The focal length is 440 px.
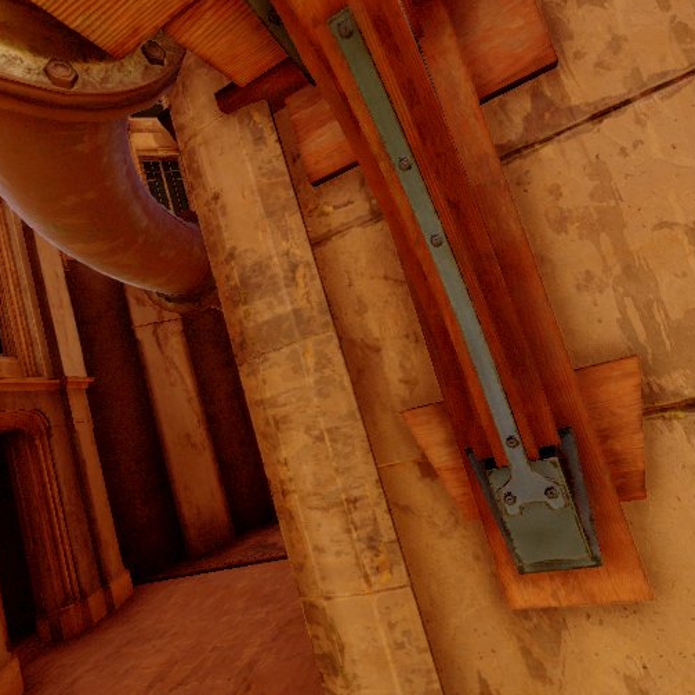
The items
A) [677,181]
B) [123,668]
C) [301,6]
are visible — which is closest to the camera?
[301,6]

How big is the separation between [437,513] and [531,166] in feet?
3.09

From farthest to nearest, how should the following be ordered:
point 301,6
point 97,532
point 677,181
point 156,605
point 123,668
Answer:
point 97,532 → point 156,605 → point 123,668 → point 677,181 → point 301,6

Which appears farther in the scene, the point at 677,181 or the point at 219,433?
the point at 219,433

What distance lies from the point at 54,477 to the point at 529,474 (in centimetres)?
978

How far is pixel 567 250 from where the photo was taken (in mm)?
1071

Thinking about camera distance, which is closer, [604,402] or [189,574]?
[604,402]

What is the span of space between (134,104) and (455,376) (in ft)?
3.54

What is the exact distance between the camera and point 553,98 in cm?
107

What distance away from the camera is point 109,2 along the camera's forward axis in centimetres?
88

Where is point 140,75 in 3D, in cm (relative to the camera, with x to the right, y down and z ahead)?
(-52, -68, 108)

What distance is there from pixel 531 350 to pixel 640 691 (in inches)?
32.4

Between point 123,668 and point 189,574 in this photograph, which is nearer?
point 123,668

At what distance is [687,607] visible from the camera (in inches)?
39.9

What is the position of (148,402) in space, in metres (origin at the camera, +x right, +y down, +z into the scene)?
(-5.03, 1.38, 11.20)

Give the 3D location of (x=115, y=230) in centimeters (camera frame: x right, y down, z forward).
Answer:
(-103, -52, 194)

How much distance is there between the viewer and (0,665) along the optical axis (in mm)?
6273

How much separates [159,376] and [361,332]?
10.9m

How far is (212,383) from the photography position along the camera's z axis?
11943 millimetres

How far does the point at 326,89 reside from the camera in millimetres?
834

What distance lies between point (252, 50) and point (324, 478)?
1.15 meters

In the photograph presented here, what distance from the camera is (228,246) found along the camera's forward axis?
4.40 ft

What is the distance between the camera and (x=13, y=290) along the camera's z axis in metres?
8.70
